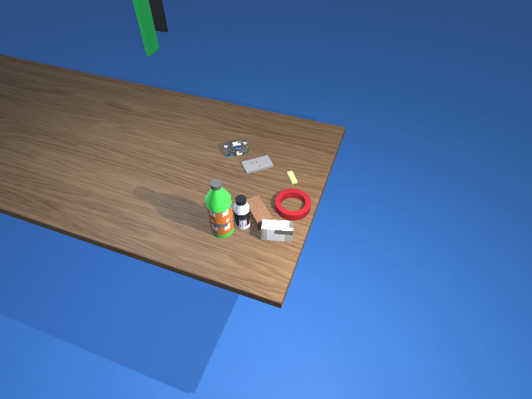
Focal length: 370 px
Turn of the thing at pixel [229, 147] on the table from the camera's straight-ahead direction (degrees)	75 deg
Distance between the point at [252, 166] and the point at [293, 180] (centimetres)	15.2cm
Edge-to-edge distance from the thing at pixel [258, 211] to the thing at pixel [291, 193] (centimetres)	3.2cm
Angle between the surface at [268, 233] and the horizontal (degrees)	90 deg
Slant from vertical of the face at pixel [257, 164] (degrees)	89 deg
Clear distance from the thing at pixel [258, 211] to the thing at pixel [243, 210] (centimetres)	0.8cm
